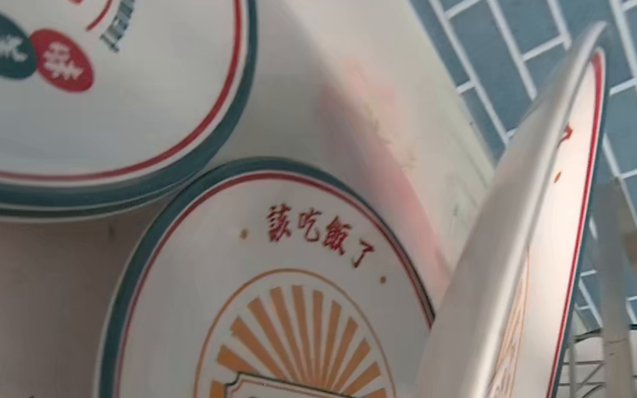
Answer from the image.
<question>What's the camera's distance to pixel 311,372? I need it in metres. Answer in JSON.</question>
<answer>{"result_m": 0.227}</answer>
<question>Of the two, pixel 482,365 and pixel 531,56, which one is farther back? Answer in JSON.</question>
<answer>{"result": "pixel 531,56"}</answer>
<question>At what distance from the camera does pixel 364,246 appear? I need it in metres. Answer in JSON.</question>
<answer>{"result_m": 0.266}</answer>
